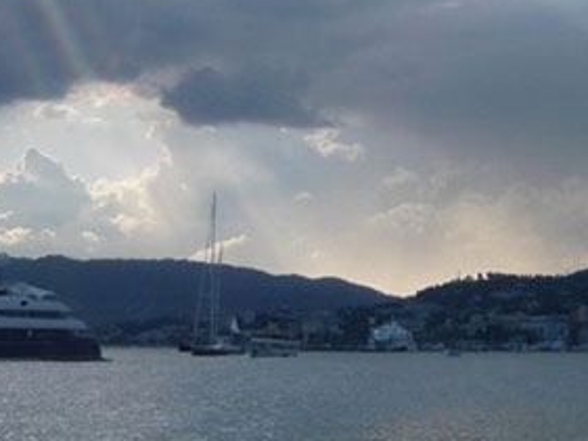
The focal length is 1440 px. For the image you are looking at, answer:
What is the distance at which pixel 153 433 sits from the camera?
45.9 metres

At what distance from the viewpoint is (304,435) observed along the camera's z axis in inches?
1754

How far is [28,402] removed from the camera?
6787 cm

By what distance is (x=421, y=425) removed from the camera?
49.8m

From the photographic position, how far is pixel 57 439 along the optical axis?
44.3 m

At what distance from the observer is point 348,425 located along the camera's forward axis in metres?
49.6

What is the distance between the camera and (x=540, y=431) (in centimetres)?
4649

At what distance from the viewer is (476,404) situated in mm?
65109

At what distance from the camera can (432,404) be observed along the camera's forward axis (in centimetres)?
6486
